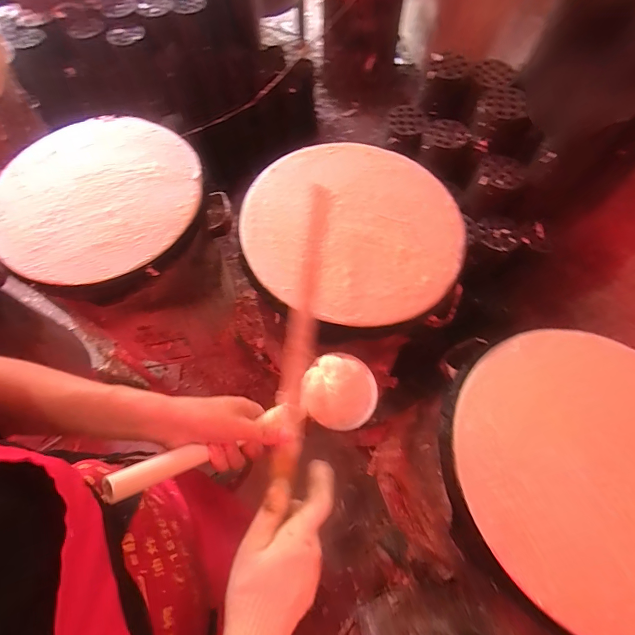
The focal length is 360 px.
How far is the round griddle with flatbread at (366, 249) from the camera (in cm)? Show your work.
Endpoints: (238, 237), (467, 237)
Actual size ≈ 38.6 cm
Size in the image = 467 − 238 = 229 px
Depth = focal length × actual size ÷ size in the image = 360 × 38.6 ÷ 229 = 60.7 cm
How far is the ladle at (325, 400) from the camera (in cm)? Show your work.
Endpoints: (102, 479), (378, 393)
Actual size ≈ 31.3 cm
Size in the image = √((378 − 102)² + (479 − 393)²) = 289 px
Depth = focal length × actual size ÷ size in the image = 360 × 31.3 ÷ 289 = 39.0 cm
